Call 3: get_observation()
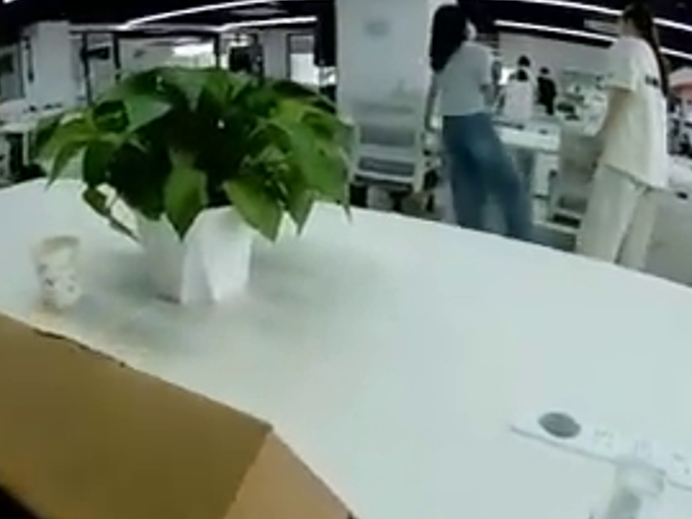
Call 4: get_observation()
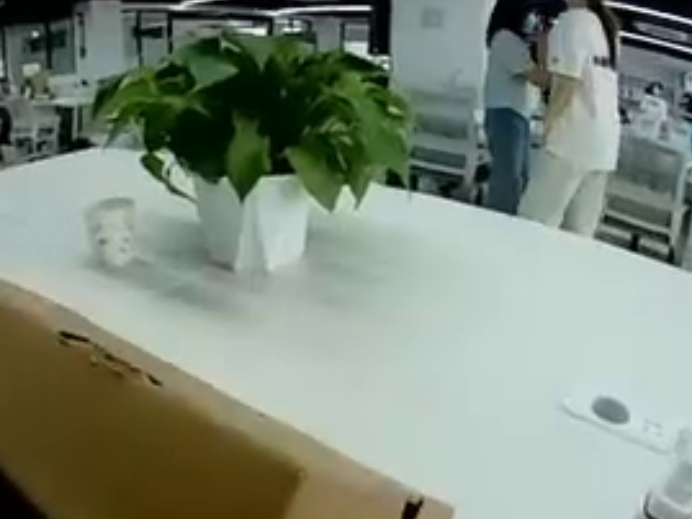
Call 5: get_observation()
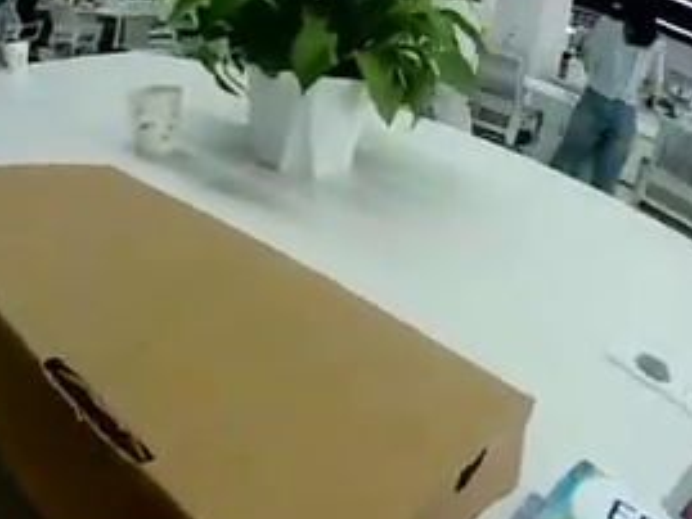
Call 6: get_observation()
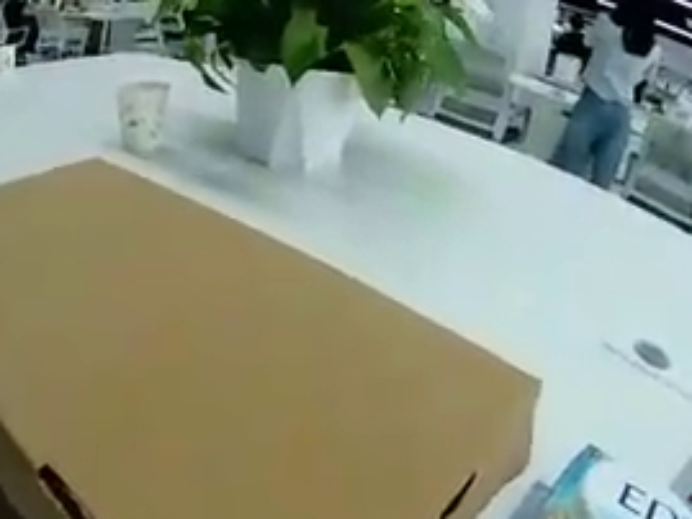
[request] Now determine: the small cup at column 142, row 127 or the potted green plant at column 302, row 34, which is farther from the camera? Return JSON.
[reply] {"value": "small cup"}
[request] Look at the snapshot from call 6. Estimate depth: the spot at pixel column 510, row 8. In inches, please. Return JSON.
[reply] {"value_in": 194.3}
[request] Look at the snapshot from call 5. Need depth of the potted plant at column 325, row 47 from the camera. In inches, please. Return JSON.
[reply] {"value_in": 19.6}
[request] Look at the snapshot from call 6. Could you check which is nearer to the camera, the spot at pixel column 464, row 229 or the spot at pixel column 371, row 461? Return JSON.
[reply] {"value": "spot at pixel column 371, row 461"}
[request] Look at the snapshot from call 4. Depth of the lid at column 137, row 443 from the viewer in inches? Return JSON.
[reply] {"value_in": 3.7}
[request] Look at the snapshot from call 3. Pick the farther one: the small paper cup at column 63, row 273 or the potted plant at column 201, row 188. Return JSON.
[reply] {"value": "small paper cup"}
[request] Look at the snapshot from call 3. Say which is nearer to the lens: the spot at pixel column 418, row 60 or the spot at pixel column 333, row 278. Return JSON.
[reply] {"value": "spot at pixel column 333, row 278"}
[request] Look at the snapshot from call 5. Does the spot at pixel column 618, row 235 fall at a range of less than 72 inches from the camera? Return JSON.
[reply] {"value": true}
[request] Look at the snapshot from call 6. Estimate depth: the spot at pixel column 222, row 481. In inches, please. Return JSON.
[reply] {"value_in": 4.6}
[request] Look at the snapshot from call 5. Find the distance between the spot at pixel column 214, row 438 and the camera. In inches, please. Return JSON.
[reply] {"value_in": 4.1}
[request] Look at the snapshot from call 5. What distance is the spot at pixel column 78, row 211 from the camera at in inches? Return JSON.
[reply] {"value_in": 8.3}
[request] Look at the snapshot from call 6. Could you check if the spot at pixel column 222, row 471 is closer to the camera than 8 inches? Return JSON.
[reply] {"value": true}
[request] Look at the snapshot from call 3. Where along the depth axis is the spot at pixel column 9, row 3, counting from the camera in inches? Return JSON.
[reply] {"value_in": 203.1}
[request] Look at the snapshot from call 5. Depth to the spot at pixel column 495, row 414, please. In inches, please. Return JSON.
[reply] {"value_in": 6.0}
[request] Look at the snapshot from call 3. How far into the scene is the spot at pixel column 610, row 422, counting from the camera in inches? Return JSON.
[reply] {"value_in": 18.6}
